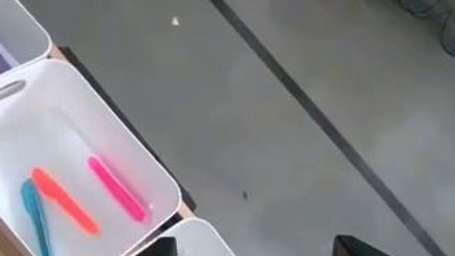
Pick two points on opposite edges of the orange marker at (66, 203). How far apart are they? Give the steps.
Physical span ~ 9.1 cm
Endpoints: (32, 172), (99, 233)
Span in the image = sqrt((99 - 32)**2 + (233 - 172)**2) = 91 px
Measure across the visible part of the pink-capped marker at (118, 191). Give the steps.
Physical span ~ 8.9 cm
Endpoints: (88, 159), (144, 219)
Span in the image = sqrt((144 - 88)**2 + (219 - 159)**2) = 82 px
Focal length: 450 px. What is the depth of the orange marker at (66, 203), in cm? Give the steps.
Depth = focal length * physical span / span in the image = 450 * 9.1 / 91 = 45.0 cm
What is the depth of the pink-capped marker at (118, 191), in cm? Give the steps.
Depth = focal length * physical span / span in the image = 450 * 8.9 / 82 = 48.8 cm
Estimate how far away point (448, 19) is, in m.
2.712
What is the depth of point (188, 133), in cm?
161.9
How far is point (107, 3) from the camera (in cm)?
174.0
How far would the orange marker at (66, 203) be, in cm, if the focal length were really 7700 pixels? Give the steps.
Depth = focal length * physical span / span in the image = 7700 * 9.1 / 91 = 770.0 cm
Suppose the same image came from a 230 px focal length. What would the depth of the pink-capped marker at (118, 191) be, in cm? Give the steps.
Depth = focal length * physical span / span in the image = 230 * 8.9 / 82 = 25.0 cm
